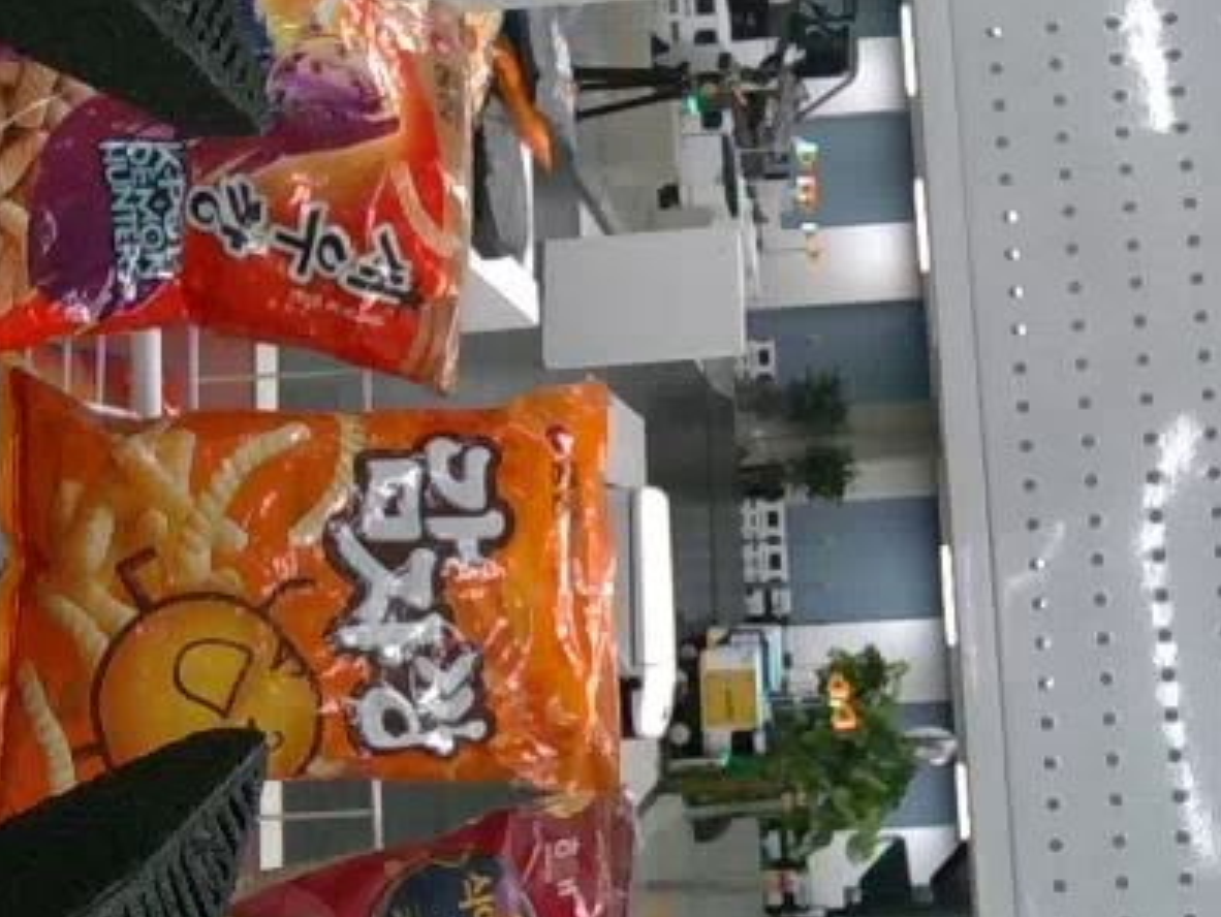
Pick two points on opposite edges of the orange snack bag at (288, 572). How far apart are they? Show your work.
Real size ~ 13.1 cm
Endpoints: (288, 416), (288, 776)
Size in the image = 776 - 416 = 360 px
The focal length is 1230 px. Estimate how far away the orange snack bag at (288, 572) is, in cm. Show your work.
Distance = focal length * real size / size in the image = 1230 * 13.1 / 360 = 44.8 cm
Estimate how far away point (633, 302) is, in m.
5.490
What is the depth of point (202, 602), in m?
0.427
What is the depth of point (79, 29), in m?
0.124
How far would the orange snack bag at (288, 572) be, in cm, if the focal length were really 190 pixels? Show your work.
Distance = focal length * real size / size in the image = 190 * 13.1 / 360 = 6.9 cm
